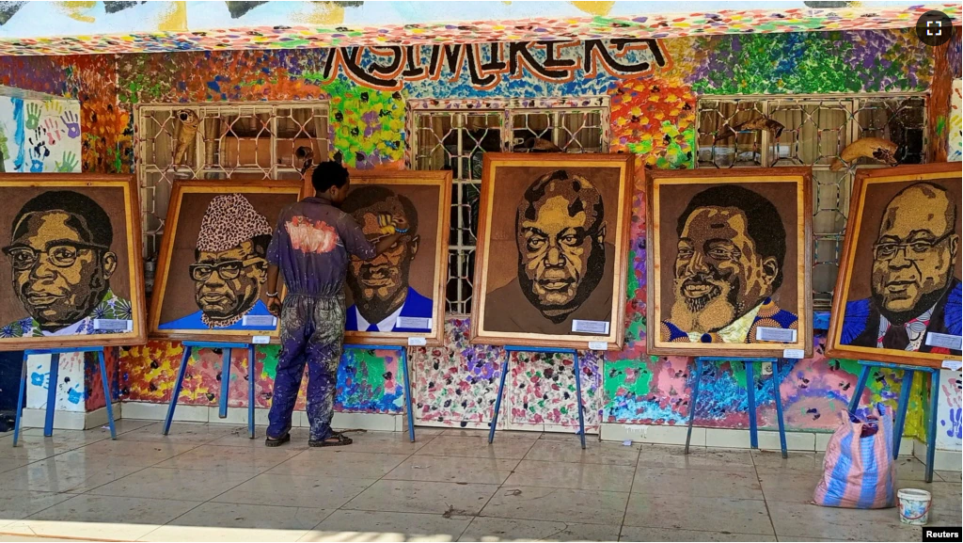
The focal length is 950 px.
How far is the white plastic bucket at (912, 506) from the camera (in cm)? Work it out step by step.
Endpoints: (914, 488), (914, 525)
Actual size ≈ 17.0 cm
Apparent size = 525 − 488 = 37 px
Depth = focal length × actual size / apparent size = 950 × 17.0 / 37 = 436.5 cm
